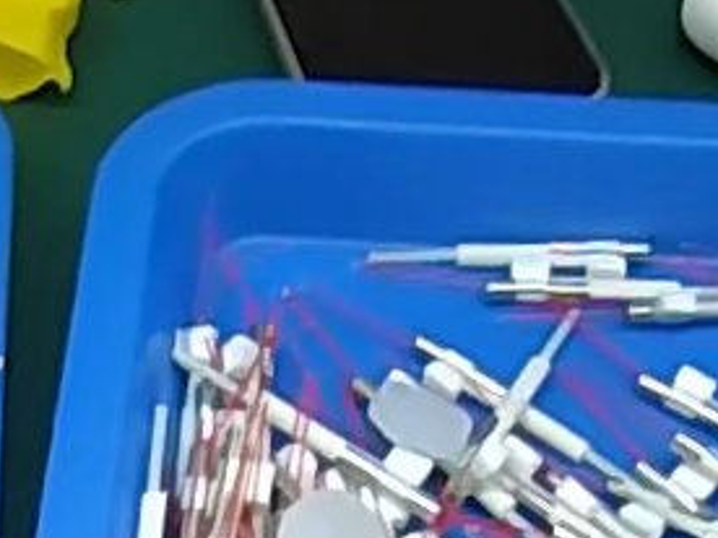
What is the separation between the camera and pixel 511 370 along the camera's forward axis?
1.133 ft

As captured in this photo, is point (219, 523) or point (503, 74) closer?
point (219, 523)

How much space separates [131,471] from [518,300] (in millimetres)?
102

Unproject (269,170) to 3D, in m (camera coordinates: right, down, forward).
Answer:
(-0.021, -0.023, 0.365)

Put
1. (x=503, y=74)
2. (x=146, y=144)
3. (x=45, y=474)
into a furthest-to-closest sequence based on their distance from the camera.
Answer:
(x=503, y=74)
(x=146, y=144)
(x=45, y=474)

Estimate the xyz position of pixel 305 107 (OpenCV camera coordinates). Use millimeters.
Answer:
(-12, -38, 372)

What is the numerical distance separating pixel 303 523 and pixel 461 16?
16.3 cm

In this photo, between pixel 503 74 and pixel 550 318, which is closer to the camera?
pixel 550 318

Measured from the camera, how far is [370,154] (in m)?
0.37

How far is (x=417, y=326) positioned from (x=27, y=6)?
0.13 meters

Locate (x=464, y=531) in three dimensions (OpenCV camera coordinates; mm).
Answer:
(21, 52, 316)

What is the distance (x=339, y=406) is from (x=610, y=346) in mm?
63

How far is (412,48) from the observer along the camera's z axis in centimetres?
40.2

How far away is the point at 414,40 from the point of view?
40.5cm

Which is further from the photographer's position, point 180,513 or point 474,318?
point 474,318

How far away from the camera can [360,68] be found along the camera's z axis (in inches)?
15.59

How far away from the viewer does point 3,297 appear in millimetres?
324

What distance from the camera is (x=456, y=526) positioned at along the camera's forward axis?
12.40 inches

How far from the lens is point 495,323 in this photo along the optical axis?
1.162 feet

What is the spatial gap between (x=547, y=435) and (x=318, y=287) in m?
0.06

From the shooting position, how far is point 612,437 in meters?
0.34

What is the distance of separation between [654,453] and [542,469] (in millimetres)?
26

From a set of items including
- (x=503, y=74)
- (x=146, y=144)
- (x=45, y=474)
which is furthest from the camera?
(x=503, y=74)
